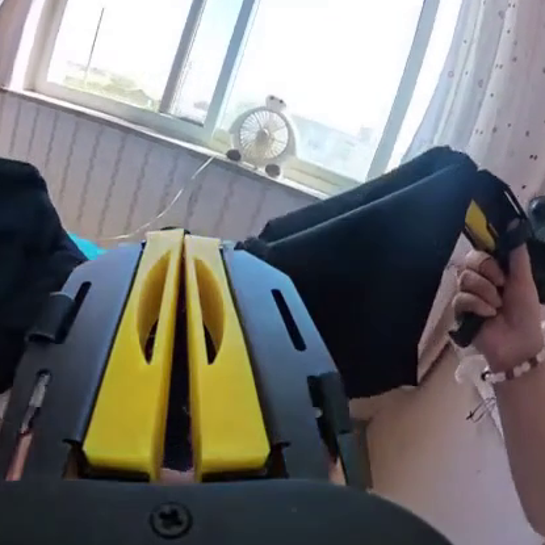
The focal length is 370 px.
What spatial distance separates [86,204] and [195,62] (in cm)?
93.7

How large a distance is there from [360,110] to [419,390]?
1.305m

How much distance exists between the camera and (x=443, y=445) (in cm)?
126.9

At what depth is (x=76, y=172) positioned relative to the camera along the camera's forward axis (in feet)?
5.514

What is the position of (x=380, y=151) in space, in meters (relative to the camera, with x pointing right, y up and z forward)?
(0.530, 0.555, 1.691)

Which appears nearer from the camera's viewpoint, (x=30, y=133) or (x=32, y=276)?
(x=32, y=276)

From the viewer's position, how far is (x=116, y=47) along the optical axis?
1620 millimetres

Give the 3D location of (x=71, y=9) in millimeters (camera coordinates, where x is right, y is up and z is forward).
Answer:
(-1088, 1507, 1545)

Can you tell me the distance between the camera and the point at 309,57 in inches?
62.64

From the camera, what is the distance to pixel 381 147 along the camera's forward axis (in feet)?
5.535

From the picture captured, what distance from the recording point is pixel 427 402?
1510mm

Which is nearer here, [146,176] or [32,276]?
[32,276]

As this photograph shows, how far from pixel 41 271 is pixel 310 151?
148.8cm

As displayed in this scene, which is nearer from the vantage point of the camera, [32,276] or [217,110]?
[32,276]

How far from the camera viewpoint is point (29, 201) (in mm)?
485

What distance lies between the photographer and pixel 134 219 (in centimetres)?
173.9

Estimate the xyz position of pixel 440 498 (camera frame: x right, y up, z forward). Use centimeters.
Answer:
(61.2, -77.5, 111.5)

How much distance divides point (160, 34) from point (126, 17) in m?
0.240

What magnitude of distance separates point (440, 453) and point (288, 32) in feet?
6.264

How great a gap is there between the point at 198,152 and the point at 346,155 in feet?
2.315

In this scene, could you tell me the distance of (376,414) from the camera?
1856 mm
